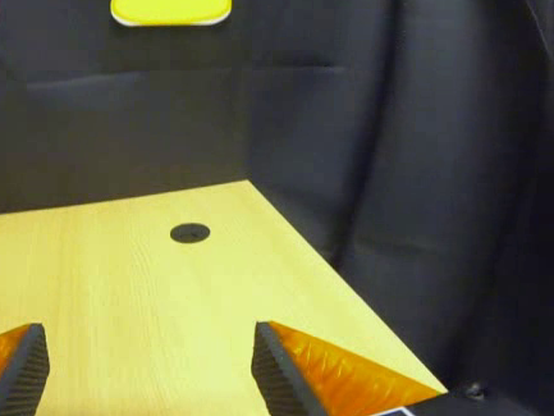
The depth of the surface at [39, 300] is 15 inches.
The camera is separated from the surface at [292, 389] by 4 inches.
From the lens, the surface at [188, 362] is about 13 inches away.
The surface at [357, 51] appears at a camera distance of 24 inches.
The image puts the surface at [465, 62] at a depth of 21 inches.
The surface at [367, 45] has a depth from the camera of 24 inches.
